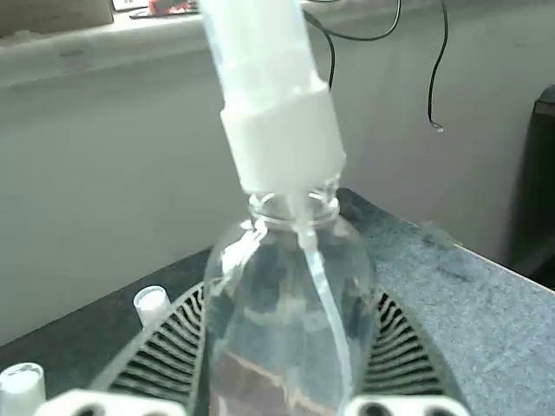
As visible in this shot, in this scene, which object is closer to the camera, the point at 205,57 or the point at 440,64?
the point at 205,57

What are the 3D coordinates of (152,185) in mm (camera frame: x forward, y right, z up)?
(418, -144, 24)

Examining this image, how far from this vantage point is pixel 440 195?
2.444ft

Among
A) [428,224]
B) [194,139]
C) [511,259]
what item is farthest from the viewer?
[511,259]

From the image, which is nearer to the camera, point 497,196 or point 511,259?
point 497,196

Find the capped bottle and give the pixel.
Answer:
[290,277]

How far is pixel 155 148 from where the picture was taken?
0.40m

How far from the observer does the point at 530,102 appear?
2.599 ft

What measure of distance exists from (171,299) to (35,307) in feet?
0.44

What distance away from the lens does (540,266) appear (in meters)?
1.03

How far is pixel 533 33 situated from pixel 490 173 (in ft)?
0.89

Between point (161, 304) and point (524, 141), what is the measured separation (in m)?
0.88

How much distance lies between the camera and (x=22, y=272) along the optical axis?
0.38 meters

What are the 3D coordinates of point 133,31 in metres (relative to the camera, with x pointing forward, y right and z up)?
(0.323, -0.126, 0.145)

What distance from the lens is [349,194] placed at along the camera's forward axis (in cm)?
56.6

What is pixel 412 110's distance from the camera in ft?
1.96

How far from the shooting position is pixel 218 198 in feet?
1.55

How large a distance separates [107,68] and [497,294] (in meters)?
0.42
